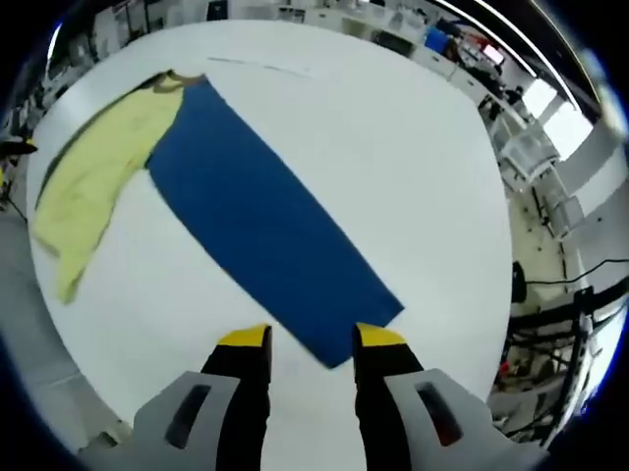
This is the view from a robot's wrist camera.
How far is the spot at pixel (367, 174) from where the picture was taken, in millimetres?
Close to 225 mm.
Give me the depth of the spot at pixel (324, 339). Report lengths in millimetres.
Around 149 mm.
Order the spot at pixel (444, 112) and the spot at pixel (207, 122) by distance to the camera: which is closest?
The closer one is the spot at pixel (207, 122).
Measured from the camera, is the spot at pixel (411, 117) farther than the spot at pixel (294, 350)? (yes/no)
Yes.
